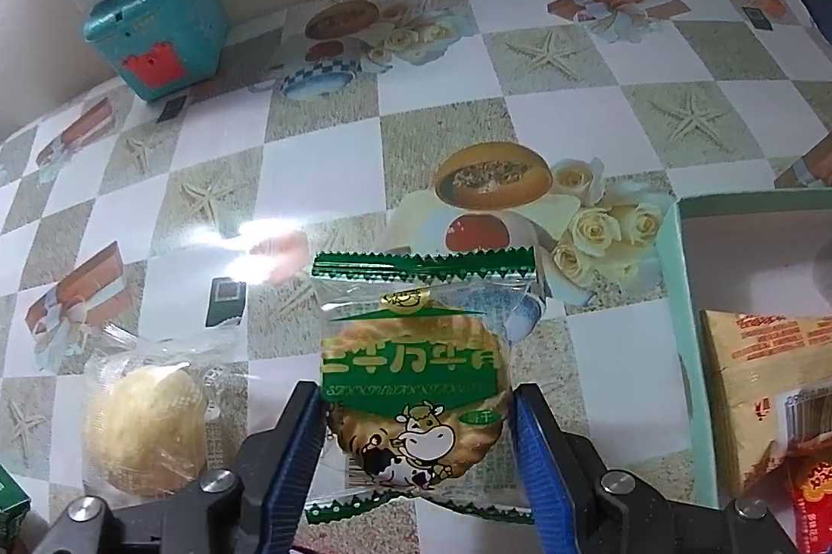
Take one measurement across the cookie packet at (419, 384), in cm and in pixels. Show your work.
Physical span ≈ 4.7 cm
Edges: (321, 383), (511, 386)
Apparent span = √((511 − 321)² + (386 − 383)²) = 190 px
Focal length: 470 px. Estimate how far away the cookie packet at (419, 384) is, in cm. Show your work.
Distance = focal length × physical span ÷ apparent span = 470 × 4.7 ÷ 190 = 11.6 cm
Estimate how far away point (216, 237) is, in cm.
22.4
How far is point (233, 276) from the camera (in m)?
0.211
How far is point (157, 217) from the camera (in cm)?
24.0
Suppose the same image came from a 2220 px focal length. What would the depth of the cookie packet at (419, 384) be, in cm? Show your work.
Distance = focal length × physical span ÷ apparent span = 2220 × 4.7 ÷ 190 = 54.9 cm
